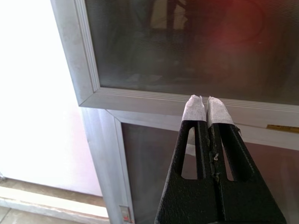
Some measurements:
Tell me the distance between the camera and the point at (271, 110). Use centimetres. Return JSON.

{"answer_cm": 35.0}

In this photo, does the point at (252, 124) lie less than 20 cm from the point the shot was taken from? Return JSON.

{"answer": false}

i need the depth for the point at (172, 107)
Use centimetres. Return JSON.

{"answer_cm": 40.4}

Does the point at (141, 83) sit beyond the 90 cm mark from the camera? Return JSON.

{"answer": false}

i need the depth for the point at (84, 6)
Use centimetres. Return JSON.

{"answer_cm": 34.6}

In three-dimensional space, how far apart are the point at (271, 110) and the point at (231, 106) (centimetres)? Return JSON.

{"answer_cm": 6.2}

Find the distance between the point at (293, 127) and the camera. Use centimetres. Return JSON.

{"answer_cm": 35.5}

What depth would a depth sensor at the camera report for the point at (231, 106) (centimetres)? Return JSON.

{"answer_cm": 36.8}

